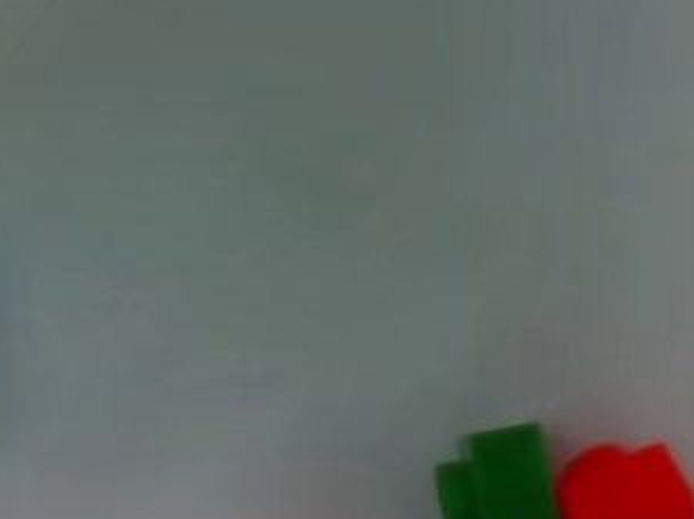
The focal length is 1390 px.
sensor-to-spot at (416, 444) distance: 0.200 metres.
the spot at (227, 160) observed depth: 0.205 metres.
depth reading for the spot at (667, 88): 0.209 metres.
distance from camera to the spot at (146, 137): 0.205 metres.
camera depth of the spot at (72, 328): 0.200 metres.
